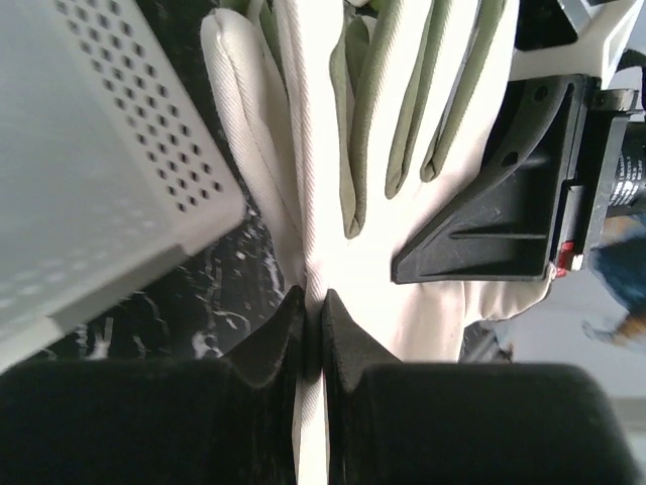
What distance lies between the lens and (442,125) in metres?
0.16

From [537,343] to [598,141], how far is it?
2.240 feet

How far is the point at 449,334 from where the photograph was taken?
0.667 feet

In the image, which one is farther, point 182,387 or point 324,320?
point 324,320

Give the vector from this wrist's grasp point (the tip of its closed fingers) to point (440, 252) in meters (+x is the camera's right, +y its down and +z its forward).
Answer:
(0.064, -0.016, 0.051)

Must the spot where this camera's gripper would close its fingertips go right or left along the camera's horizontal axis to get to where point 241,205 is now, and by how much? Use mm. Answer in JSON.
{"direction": "left", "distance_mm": 51}

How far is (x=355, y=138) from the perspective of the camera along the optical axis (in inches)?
5.21

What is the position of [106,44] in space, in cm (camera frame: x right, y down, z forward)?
(-14.7, -14.2, 27.6)

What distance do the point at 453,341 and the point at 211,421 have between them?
19.1 centimetres

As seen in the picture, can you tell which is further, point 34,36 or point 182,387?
point 34,36

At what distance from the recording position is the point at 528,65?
20.7cm

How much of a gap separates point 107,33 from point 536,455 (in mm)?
337

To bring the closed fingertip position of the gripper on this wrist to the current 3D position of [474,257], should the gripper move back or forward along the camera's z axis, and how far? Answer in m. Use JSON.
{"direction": "forward", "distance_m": 0.058}

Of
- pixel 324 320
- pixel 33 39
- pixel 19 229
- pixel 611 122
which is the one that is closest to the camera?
pixel 324 320

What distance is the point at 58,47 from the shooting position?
0.920ft

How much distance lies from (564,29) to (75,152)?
31.1cm

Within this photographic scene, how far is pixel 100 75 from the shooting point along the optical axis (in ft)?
0.93

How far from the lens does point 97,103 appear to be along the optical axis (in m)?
0.30

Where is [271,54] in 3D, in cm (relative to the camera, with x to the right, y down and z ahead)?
(-1.3, -5.6, 11.5)

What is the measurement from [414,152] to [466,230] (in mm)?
66

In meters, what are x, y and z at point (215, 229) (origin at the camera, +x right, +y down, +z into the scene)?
(-0.068, -0.011, 0.269)

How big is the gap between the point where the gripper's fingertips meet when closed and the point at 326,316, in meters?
0.04

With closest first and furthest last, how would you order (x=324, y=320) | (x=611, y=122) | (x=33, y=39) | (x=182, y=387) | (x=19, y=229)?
1. (x=182, y=387)
2. (x=324, y=320)
3. (x=611, y=122)
4. (x=19, y=229)
5. (x=33, y=39)

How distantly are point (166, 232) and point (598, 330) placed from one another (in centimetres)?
73.5

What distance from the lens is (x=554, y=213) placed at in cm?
19.3

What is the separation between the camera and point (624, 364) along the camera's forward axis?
0.67 m
